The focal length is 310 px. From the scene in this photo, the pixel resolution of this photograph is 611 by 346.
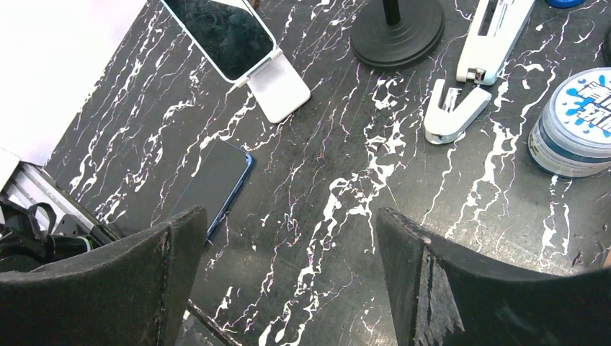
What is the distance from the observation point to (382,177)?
33.8cm

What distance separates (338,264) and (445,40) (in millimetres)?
283

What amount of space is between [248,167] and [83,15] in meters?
0.523

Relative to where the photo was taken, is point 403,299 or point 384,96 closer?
point 403,299

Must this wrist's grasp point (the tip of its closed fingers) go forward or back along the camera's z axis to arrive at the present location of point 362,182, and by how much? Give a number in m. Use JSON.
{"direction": "forward", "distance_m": 0.195}

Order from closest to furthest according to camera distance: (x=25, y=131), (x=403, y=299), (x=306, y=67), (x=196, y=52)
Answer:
(x=403, y=299), (x=306, y=67), (x=196, y=52), (x=25, y=131)

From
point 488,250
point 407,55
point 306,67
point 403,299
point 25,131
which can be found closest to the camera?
point 403,299

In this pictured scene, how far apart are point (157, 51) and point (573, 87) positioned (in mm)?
607

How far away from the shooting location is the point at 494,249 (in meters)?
0.278

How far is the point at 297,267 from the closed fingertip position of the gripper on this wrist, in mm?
211

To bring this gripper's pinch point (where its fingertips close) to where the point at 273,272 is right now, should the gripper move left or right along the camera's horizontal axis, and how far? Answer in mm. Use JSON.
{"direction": "left", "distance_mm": 29}

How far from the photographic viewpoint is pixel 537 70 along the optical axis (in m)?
0.311

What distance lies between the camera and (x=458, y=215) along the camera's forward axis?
0.298 m

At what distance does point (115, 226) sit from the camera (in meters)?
0.473

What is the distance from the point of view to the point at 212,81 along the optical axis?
0.491 meters

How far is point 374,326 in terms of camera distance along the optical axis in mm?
296

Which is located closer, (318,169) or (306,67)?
(318,169)

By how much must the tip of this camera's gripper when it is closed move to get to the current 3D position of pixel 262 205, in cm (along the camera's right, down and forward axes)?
(-4.6, 1.8, 23.5)

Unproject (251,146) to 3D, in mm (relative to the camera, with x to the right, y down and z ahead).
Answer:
(-74, -40, 420)

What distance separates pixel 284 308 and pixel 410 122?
0.245 metres

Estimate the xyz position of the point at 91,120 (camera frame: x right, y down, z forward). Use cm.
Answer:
(-40.8, -10.7, 58.9)

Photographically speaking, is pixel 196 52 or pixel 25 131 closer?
pixel 196 52

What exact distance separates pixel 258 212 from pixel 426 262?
310mm

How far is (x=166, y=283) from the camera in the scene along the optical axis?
105 mm

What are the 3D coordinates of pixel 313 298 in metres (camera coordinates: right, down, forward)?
(0.008, 0.128, 0.326)

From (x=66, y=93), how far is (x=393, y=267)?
0.770 m

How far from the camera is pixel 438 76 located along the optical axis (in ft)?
1.146
